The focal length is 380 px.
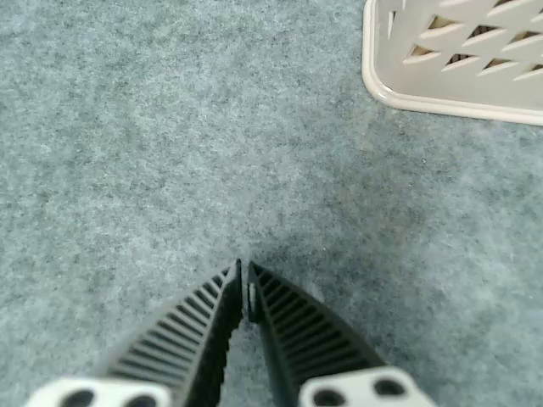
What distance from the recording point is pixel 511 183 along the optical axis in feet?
0.550

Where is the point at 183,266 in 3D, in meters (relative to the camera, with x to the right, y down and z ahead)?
(-0.032, 0.027, 0.155)

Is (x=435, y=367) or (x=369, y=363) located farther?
(x=435, y=367)

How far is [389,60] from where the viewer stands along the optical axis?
0.163m

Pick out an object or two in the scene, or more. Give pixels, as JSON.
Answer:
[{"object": "basket", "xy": [458, 59]}]

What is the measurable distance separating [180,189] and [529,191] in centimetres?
14.9

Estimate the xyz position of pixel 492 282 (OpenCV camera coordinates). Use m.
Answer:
(0.094, 0.034, 0.159)

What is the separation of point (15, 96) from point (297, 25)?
0.403ft

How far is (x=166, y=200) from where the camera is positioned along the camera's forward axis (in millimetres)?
158

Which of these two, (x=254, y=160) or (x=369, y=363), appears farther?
(x=254, y=160)

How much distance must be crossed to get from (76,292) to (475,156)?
0.175 metres

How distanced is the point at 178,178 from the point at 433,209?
0.352 feet

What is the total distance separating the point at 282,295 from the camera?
11.9 cm

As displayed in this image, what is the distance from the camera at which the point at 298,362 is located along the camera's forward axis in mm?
89

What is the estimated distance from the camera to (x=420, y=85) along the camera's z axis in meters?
0.168

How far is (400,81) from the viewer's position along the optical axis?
16.8 centimetres

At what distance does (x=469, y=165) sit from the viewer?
0.168 meters
